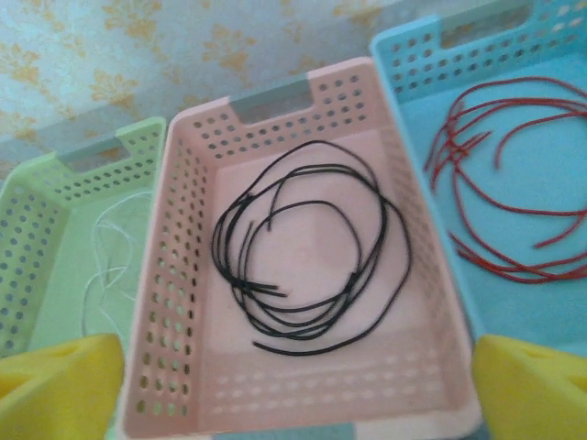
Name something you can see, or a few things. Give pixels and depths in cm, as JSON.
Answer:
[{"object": "pink basket", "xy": [170, 302], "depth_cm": 28.8}]

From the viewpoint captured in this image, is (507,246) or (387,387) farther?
(507,246)

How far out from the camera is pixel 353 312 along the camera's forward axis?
29.0 cm

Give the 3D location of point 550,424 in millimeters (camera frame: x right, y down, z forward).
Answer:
(48, 39, 67)

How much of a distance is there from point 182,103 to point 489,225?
0.35 metres

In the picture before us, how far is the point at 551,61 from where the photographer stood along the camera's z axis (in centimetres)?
35.3

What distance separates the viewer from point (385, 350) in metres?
0.27

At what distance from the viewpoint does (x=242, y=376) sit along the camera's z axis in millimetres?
290

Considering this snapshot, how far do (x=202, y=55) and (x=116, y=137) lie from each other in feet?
0.41

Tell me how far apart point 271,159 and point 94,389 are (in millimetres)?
337

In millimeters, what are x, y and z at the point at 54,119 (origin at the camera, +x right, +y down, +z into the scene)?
(-294, -118, 430)

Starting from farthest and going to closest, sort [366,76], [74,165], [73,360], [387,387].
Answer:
[74,165] > [366,76] > [387,387] > [73,360]

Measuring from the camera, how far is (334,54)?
38.8 centimetres

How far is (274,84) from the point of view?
34.0 cm

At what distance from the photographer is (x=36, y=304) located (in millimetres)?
391

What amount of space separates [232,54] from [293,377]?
0.32 meters

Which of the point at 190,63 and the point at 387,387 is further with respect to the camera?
the point at 190,63

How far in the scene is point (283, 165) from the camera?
1.286 feet
